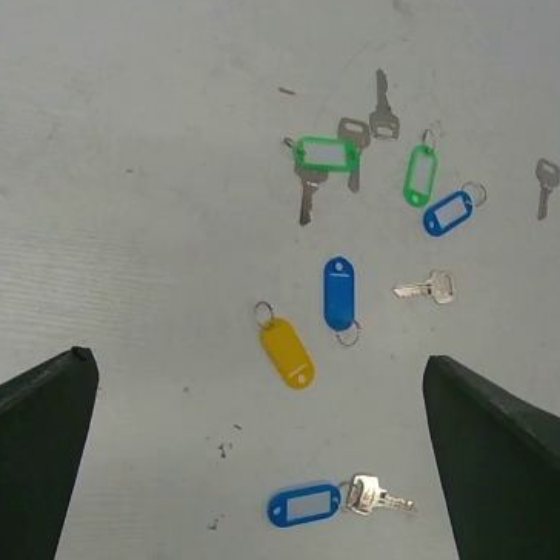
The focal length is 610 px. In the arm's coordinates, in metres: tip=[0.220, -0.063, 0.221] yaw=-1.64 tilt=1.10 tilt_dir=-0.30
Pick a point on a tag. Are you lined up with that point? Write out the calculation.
Tag: pixel (339, 274)
Where the gripper would land if lowered vertically: (121, 380)
Offset right in the image ≈ 0.138 m
Offset up in the image ≈ 0.072 m
Image right, in the arm's axes = (cos(yaw), sin(yaw)) = (cos(-1.64), sin(-1.64)) = (-0.069, -0.998)
Image up, in the arm's axes = (-sin(yaw), cos(yaw)) = (0.998, -0.069)
Move = offset right × image right + offset up × image up = 0.138 × (-0.069, -0.998) + 0.072 × (0.998, -0.069) = (0.062, -0.143) m
Target = tip + move = (0.220, -0.063) + (0.062, -0.143) = (0.282, -0.206) m
Length of the move = √(0.062² + (-0.143)²) = 0.156 m
Lined up (within 0.02 m)? 0.156 ≥ 0.02, so no
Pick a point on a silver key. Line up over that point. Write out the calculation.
Silver key: pixel (439, 288)
Where the gripper would land if lowered vertically: (121, 380)
Offset right in the image ≈ 0.221 m
Offset up in the image ≈ 0.068 m
Image right, in the arm's axes = (cos(yaw), sin(yaw)) = (cos(-1.64), sin(-1.64)) = (-0.069, -0.998)
Image up, in the arm's axes = (-sin(yaw), cos(yaw)) = (0.998, -0.069)
Move = offset right × image right + offset up × image up = 0.221 × (-0.069, -0.998) + 0.068 × (0.998, -0.069) = (0.053, -0.225) m
Target = tip + move = (0.220, -0.063) + (0.053, -0.225) = (0.273, -0.288) m
Length of the move = √(0.053² + (-0.225)²) = 0.231 m
Lined up before moving (within 0.02 m)? 0.231 ≥ 0.02, so no
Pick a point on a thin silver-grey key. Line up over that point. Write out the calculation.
Thin silver-grey key: pixel (353, 131)
Where the gripper would land if lowered vertically: (121, 380)
Offset right in the image ≈ 0.150 m
Offset up in the image ≈ 0.175 m
Image right, in the arm's axes = (cos(yaw), sin(yaw)) = (cos(-1.64), sin(-1.64)) = (-0.069, -0.998)
Image up, in the arm's axes = (-sin(yaw), cos(yaw)) = (0.998, -0.069)
Move = offset right × image right + offset up × image up = 0.150 × (-0.069, -0.998) + 0.175 × (0.998, -0.069) = (0.164, -0.162) m
Target = tip + move = (0.220, -0.063) + (0.164, -0.162) = (0.384, -0.225) m
Length of the move = √(0.164² + (-0.162)²) = 0.231 m
Lined up before moving (within 0.02 m)? 0.231 ≥ 0.02, so no
